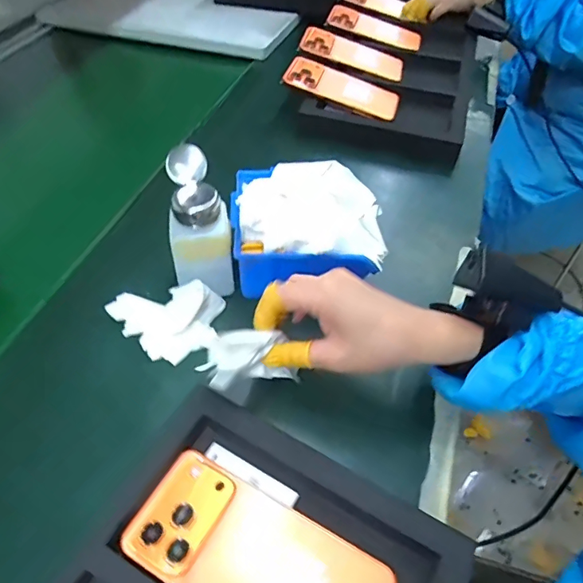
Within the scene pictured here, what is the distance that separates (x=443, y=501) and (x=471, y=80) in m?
0.624

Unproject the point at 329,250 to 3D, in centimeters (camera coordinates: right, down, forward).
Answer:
(3.2, -3.5, 40.8)

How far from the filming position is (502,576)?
0.511 meters

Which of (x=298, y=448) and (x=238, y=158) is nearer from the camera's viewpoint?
(x=298, y=448)

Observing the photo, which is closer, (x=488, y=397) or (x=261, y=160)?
(x=488, y=397)

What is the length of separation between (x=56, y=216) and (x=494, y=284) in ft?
2.368

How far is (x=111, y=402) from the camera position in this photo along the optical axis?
1.284ft

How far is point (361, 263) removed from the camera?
414 mm

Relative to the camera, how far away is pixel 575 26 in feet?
2.300

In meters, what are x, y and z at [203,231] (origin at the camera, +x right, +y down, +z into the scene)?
(-0.074, -0.050, 0.397)

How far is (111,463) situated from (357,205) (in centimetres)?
30.4

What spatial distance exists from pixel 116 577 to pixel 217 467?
0.288 feet

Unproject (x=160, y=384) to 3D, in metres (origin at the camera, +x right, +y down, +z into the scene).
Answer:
(-0.110, 0.078, 0.398)

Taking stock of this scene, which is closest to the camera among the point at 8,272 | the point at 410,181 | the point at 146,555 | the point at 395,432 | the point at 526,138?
the point at 146,555

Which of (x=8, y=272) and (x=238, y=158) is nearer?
(x=238, y=158)

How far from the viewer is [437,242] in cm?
59.3

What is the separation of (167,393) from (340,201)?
23.1cm

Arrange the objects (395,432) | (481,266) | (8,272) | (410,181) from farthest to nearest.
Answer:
(8,272), (410,181), (395,432), (481,266)

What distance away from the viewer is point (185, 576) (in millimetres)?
295

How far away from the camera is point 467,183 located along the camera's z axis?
611 millimetres

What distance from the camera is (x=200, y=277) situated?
17.06 inches

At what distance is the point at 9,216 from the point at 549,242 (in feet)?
3.403

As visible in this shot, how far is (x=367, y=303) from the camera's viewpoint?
1.101ft
